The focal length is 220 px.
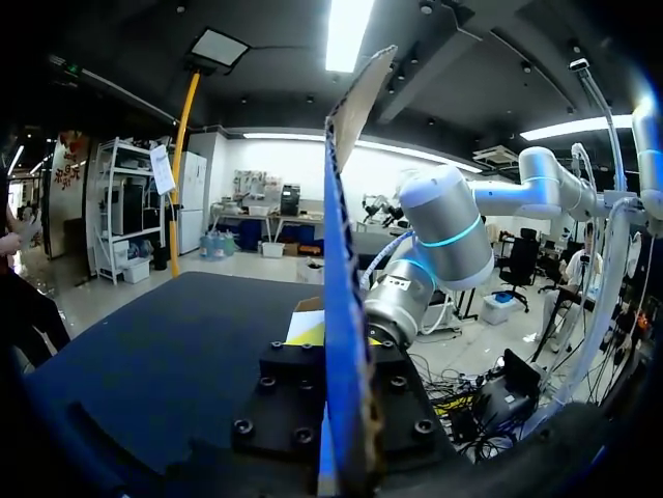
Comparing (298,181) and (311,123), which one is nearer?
(311,123)

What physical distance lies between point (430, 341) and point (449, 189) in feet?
5.79

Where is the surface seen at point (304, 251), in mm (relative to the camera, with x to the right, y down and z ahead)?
(-588, 169, 4389)

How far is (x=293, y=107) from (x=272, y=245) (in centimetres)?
308.0

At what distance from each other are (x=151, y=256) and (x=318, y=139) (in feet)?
13.58

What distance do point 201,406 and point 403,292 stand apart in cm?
33.6

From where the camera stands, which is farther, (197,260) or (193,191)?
(193,191)

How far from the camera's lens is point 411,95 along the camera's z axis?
2.82m

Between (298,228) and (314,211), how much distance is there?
59.2 centimetres

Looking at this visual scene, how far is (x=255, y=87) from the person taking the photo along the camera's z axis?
11.332 feet

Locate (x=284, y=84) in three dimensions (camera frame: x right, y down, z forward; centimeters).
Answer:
(-95.2, -309.2, 337.9)

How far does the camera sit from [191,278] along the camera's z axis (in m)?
0.63

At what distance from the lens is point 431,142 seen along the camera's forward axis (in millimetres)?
4394

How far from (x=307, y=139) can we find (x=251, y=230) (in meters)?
2.44

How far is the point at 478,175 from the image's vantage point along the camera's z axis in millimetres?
5039

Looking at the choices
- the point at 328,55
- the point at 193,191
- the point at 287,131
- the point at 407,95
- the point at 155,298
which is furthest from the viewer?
the point at 287,131

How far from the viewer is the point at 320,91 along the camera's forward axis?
3655 mm

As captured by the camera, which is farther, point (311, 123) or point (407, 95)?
point (311, 123)

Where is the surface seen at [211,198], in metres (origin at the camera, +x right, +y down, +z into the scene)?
(-2.680, -0.982, 4.241)

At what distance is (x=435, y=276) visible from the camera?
32.4 centimetres

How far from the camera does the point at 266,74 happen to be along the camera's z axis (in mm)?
2980

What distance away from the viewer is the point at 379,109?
387.4 centimetres

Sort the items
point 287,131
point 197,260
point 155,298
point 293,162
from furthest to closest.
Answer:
1. point 293,162
2. point 287,131
3. point 197,260
4. point 155,298
